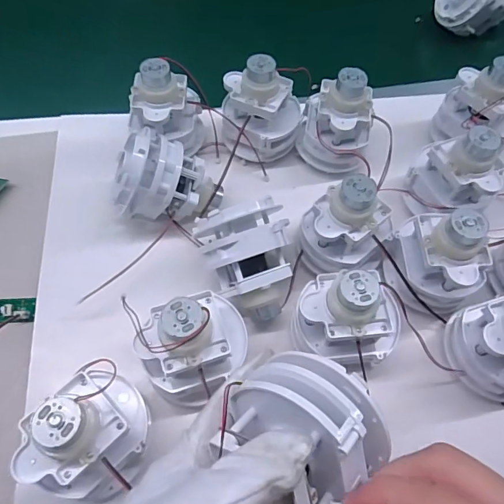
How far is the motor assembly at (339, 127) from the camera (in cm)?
37.2
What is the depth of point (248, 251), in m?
0.279
